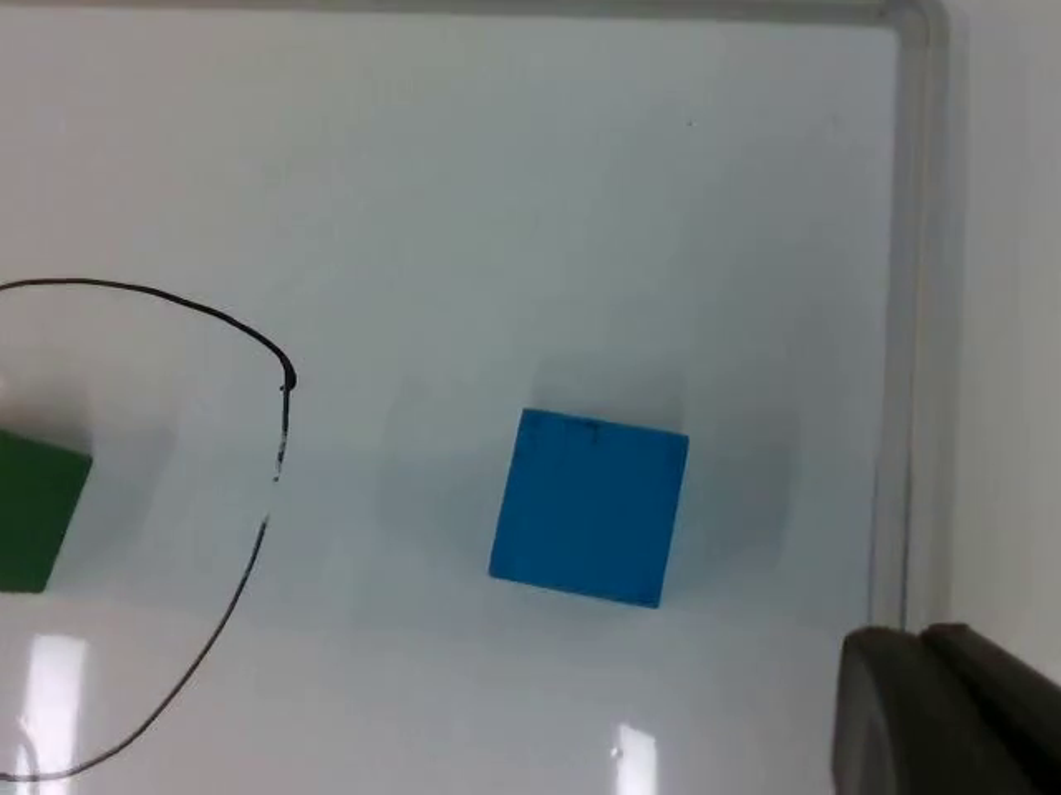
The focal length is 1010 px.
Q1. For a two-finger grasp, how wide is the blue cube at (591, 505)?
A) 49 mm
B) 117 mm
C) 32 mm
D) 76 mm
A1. A

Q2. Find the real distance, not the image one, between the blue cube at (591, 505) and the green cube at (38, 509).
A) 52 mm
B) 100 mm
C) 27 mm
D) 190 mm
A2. D

